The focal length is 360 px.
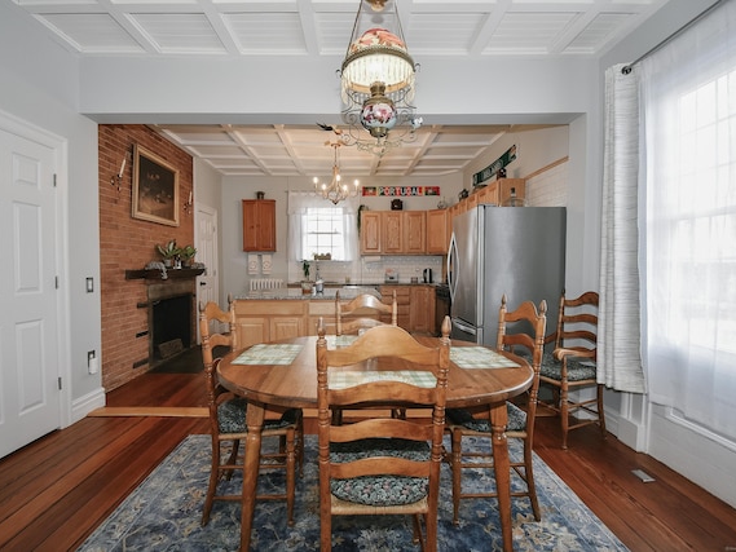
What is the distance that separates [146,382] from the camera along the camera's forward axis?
3793 millimetres

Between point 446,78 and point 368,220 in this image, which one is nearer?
point 446,78

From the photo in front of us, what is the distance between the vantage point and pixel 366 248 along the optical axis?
670 centimetres

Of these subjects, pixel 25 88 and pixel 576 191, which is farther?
pixel 576 191

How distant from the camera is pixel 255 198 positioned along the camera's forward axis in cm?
682

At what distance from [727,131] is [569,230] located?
1.39 metres

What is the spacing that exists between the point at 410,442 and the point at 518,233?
2.34 m

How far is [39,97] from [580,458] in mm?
4480

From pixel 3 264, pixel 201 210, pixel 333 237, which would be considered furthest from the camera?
pixel 333 237

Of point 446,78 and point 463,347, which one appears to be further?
point 446,78

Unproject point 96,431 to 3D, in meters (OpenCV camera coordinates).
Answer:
(-2.07, 1.18, 2.65)

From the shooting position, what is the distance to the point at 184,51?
2782mm

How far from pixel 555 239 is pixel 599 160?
0.71 meters

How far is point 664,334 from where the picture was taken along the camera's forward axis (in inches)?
86.0

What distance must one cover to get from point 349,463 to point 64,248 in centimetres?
291

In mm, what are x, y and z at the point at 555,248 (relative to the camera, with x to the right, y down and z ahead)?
(1684, -246, 3275)

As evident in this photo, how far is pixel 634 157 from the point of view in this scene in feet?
7.81

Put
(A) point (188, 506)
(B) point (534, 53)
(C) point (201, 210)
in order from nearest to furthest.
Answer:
(A) point (188, 506) → (B) point (534, 53) → (C) point (201, 210)

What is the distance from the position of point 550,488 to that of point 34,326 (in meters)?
3.54

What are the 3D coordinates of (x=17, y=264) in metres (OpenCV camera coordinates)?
(-2.37, -0.08, 2.34)

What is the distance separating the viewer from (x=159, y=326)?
14.8 ft

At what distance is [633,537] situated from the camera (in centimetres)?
168

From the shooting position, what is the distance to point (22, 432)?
2362 millimetres
